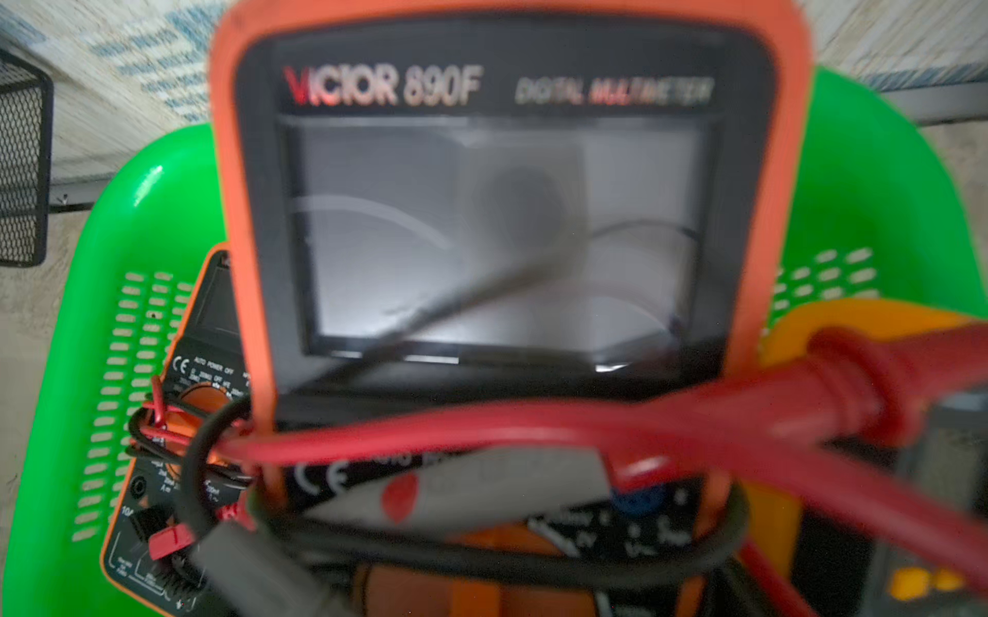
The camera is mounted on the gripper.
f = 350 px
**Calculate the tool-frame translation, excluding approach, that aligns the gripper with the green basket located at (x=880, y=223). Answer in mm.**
right: 136, up: 58

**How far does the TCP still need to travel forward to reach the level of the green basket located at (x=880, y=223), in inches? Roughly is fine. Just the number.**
2

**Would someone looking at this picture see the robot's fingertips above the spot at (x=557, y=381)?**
no

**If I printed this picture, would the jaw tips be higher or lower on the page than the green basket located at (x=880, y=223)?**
lower

